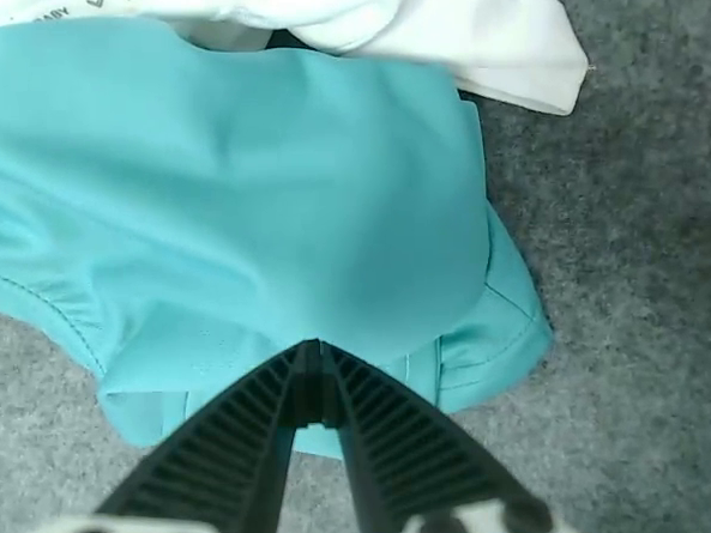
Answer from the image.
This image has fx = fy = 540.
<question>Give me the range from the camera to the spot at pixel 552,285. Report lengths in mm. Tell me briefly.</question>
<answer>The camera is 195 mm from the spot at pixel 552,285.</answer>
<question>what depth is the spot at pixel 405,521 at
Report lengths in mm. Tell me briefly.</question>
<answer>Somewhere near 77 mm.</answer>
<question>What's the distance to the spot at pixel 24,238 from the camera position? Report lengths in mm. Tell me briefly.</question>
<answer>Close to 152 mm.</answer>
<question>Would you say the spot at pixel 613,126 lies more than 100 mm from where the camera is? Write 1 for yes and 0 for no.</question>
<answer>1</answer>
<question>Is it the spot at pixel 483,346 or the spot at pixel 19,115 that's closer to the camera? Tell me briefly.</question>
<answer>the spot at pixel 19,115</answer>
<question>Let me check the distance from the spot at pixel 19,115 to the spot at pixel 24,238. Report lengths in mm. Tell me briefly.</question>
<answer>I'd say 36 mm.</answer>
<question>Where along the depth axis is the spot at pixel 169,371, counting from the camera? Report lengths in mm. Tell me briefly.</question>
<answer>About 166 mm.</answer>
